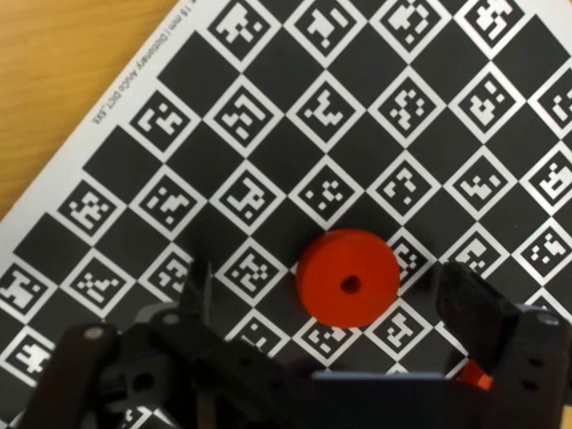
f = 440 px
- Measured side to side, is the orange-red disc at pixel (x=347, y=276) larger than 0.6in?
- Yes.
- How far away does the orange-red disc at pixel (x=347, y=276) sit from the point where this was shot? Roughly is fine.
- 6in.
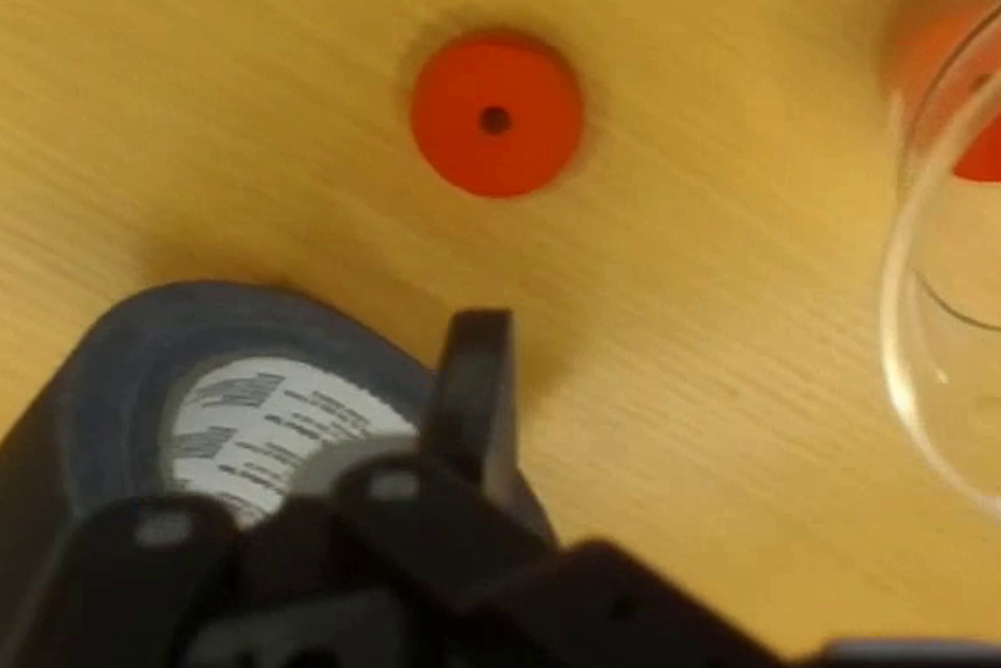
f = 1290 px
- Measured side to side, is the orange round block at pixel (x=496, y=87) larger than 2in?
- No.
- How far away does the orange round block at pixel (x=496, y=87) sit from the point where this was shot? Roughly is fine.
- 11in.
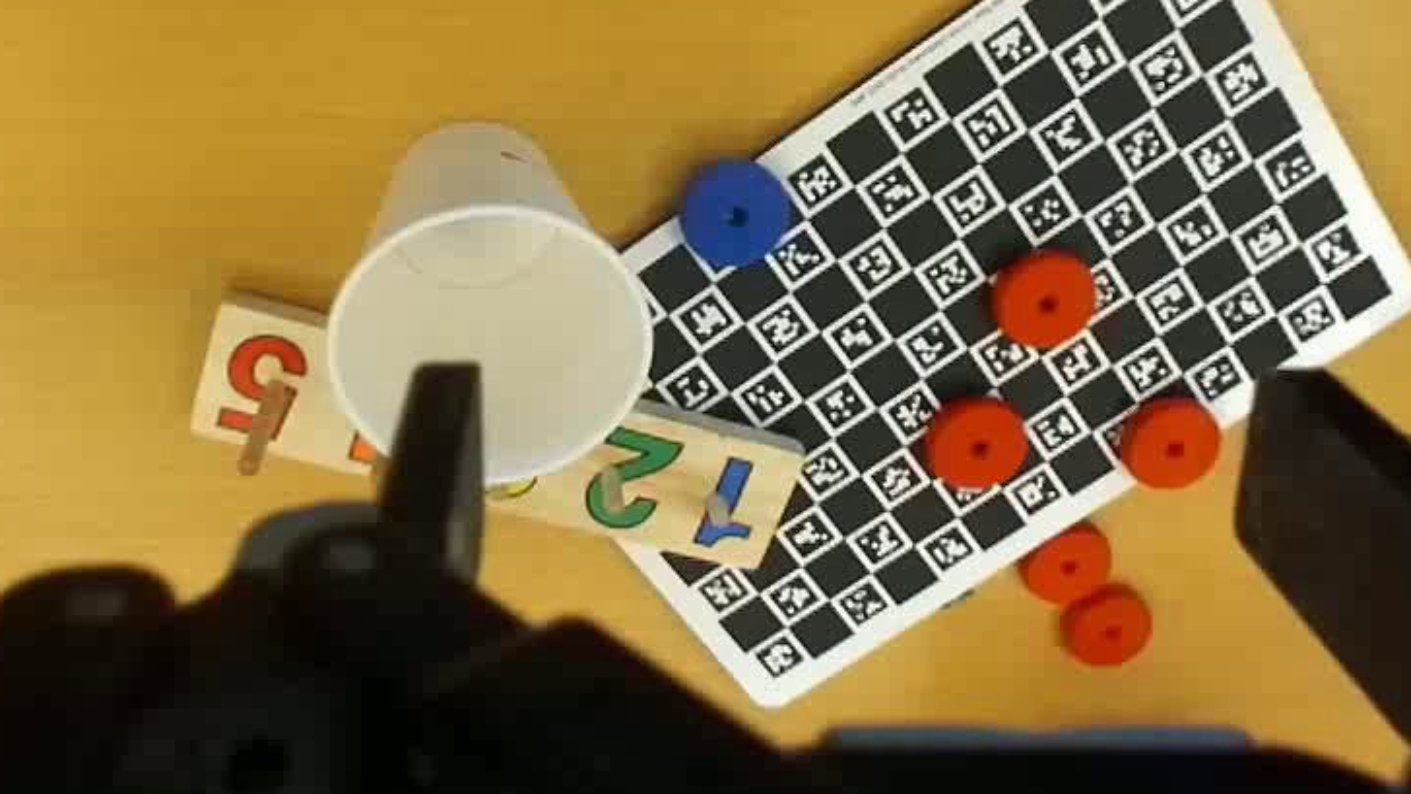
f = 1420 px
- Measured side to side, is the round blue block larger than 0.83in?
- Yes.
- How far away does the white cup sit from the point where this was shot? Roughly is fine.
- 18in.
